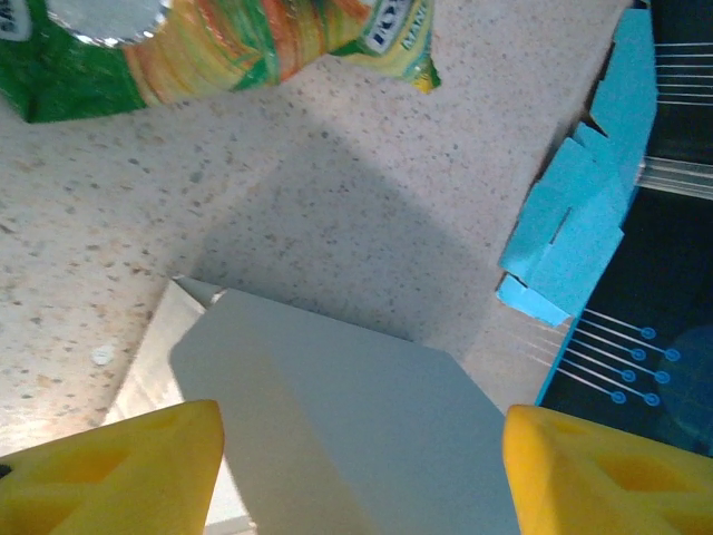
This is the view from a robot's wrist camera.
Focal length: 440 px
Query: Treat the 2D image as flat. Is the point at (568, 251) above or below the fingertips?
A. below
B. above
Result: B. above
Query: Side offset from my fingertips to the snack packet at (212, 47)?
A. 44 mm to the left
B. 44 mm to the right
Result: A. 44 mm to the left
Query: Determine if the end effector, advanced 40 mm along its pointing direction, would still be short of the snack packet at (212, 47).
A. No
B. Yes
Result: B. Yes
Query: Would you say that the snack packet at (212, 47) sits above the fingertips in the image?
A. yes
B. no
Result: A. yes
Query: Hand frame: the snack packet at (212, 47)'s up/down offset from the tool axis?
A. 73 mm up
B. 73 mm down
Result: A. 73 mm up
